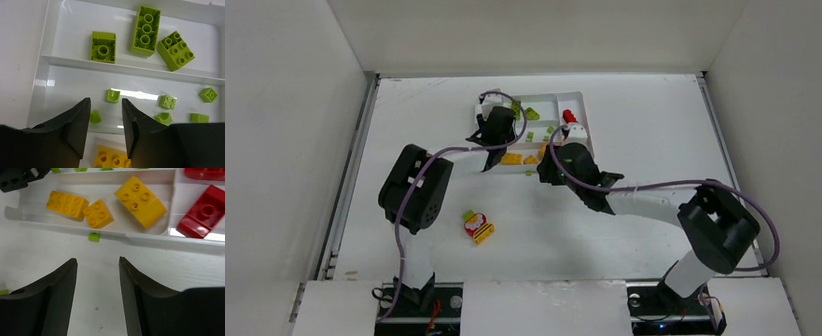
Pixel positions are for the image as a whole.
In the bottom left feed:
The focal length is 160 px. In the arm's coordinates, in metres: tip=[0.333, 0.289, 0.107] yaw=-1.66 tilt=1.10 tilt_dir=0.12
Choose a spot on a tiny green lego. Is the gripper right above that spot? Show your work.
Tiny green lego: at (94, 236)
Where the gripper would land: (121, 264)
Offset right in the picture ≈ -0.038 m
Offset up in the picture ≈ 0.041 m
Picture right, in the arm's axes = (cos(yaw), sin(yaw)) = (cos(-1.66), sin(-1.66)) = (-0.089, -0.996)
Picture up, in the arm's axes = (-sin(yaw), cos(yaw)) = (0.996, -0.089)
Move = offset right × picture right + offset up × picture up = -0.038 × (-0.089, -0.996) + 0.041 × (0.996, -0.089) = (0.044, 0.034) m
New position = tip + move = (0.333, 0.289) + (0.044, 0.034) = (0.377, 0.323) m
Length of the move = √(0.044² + 0.034²) = 0.056 m
Lined up (within 0.02 m)? 0.056 ≥ 0.02, so no
